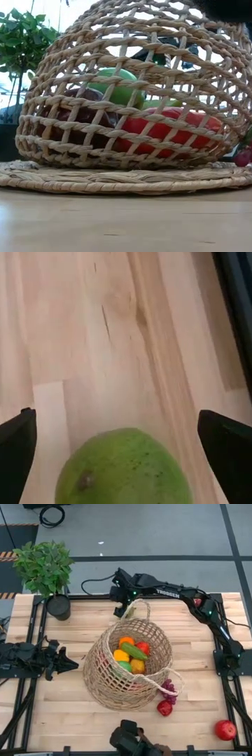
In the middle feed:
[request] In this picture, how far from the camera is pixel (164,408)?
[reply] The camera is 19.3 centimetres from pixel (164,408).
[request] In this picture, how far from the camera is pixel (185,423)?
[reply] The camera is 19.2 centimetres from pixel (185,423).
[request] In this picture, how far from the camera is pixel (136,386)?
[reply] The camera is 19.5 centimetres from pixel (136,386).
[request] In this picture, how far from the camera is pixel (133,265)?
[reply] The camera is 21.2 centimetres from pixel (133,265).
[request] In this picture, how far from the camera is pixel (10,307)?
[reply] The camera is 19.9 centimetres from pixel (10,307).
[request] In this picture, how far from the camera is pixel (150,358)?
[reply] The camera is 19.9 centimetres from pixel (150,358).
